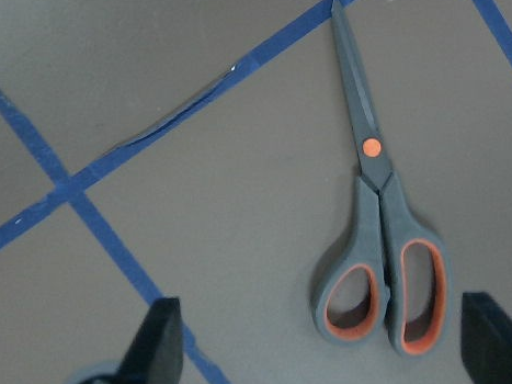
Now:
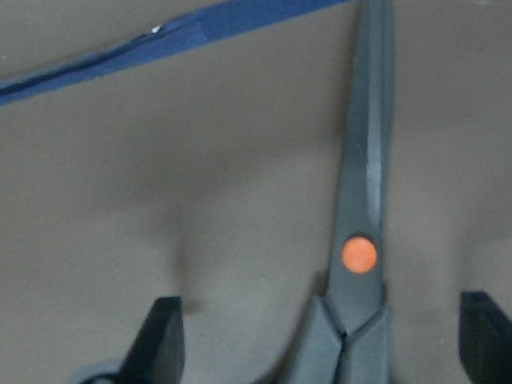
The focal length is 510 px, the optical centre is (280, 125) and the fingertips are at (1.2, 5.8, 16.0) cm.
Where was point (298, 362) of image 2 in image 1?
[359, 212]
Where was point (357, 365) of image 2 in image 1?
[389, 202]
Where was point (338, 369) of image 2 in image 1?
[380, 208]
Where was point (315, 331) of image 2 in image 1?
[363, 192]
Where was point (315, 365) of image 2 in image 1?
[368, 209]
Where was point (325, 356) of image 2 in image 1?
[371, 203]
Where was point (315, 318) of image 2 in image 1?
[360, 187]
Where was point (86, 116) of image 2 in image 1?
[210, 125]
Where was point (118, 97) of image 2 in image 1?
[224, 109]
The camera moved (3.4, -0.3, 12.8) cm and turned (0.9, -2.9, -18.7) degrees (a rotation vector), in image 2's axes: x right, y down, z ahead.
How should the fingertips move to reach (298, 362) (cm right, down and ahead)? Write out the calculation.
In image 1: (359, 212)
Lens distortion: small
With the camera's turn undone = (359, 212) rotated by (-0.9, 2.9, 18.7) degrees = (352, 246)
Disparity in y = 246 - 362 = -116 px
Pixels from centre = 246 - 125 = 121 px
Depth = (focal length * move down - pixels from centre * move ahead) / disparity = (510 * (-0.3) - 121 * 12.8) / (-116) = (-153 - 1548.8) / (-116) = -1701.8 / (-116) = 14.7 cm
Right of the camera = (x - centre x) * depth / focal length = (298 - 280) * 14.7 / 510 = 0.5 cm
Down from the camera = (y - centre y) * depth / focal length = (362 - 125) * 14.7 / 510 = 6.8 cm
Offset = (right, down, depth) - fingertips = (0.5, 6.8, 14.7) - (1.2, 5.8, 16.0) = (-0.7, 1.0, -1.3) cm
Between the fingers? yes
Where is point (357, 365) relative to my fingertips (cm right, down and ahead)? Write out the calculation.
In image 1: (389, 202)
Lens distortion: small
With the camera's turn undone = (389, 202) rotated by (-0.9, 2.9, 18.7) degrees = (384, 247)
Disparity in y = 247 - 365 = -118 px
Pixels from centre = 247 - 125 = 122 px
Depth = (focal length * move down - pixels from centre * move ahead) / disparity = (510 * (-0.3) - 122 * 12.8) / (-118) = (-153 - 1561.6) / (-118) = -1714.6 / (-118) = 14.5 cm
Right of the camera = (x - centre x) * depth / focal length = (357 - 280) * 14.5 / 510 = 2.2 cm
Down from the camera = (y - centre y) * depth / focal length = (365 - 125) * 14.5 / 510 = 6.8 cm
Offset = (right, down, depth) - fingertips = (2.2, 6.8, 14.5) - (1.2, 5.8, 16.0) = (1.0, 1.0, -1.5) cm
Between the fingers? yes
